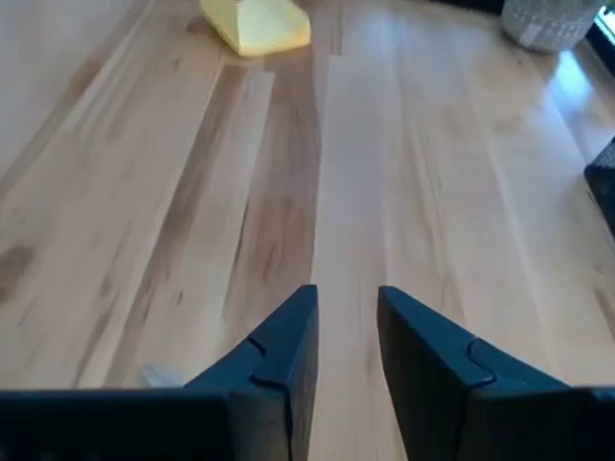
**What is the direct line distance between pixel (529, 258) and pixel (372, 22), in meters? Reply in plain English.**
From pixel (529, 258) to pixel (372, 22) it is 0.31m.

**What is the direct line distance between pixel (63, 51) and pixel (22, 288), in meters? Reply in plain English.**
From pixel (63, 51) to pixel (22, 288) it is 0.22m.

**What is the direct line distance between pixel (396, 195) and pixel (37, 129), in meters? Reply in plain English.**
From pixel (396, 195) to pixel (37, 129) it is 0.24m.

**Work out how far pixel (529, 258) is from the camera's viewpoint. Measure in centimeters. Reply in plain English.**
Pixel (529, 258) is at a depth of 26cm.

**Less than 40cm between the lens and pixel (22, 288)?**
yep

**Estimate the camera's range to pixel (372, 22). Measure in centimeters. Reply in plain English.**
The distance from the camera to pixel (372, 22) is 44cm.

